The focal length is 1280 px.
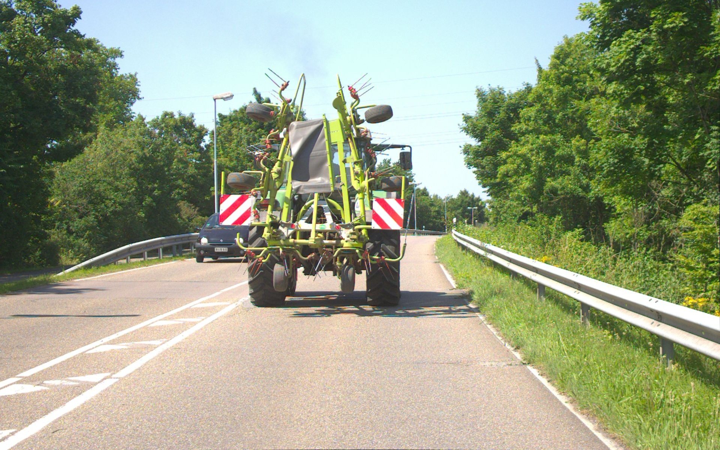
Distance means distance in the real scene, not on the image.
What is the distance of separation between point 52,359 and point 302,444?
522 cm

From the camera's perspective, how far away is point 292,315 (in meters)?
17.9

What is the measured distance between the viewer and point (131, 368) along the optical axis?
474 inches

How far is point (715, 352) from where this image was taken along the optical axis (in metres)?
8.96

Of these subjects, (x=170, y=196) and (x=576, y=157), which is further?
(x=170, y=196)

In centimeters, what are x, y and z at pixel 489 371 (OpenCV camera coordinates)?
(122, 139, 1189)

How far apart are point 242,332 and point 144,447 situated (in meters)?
7.36

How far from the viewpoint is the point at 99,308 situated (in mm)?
19135

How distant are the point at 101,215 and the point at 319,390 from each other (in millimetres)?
42468

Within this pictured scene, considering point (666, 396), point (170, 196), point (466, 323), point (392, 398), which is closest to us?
point (666, 396)

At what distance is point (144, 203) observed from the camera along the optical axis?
55.5 m

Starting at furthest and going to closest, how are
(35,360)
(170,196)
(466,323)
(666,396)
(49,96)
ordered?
1. (170,196)
2. (49,96)
3. (466,323)
4. (35,360)
5. (666,396)

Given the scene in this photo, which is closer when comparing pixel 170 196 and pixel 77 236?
pixel 77 236

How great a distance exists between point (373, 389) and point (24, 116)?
30.0 m

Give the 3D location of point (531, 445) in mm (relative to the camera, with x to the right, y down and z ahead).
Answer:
(1101, 1417, 8147)

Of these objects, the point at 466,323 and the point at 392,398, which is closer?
the point at 392,398

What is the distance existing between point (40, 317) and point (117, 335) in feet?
9.46

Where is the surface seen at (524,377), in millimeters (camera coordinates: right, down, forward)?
(1493, 1393, 11496)

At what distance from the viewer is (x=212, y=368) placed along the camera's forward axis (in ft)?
39.6

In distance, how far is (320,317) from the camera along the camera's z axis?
17632 mm

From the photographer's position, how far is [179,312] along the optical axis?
18.3 m

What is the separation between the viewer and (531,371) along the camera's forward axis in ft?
38.5

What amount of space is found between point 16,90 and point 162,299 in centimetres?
1922
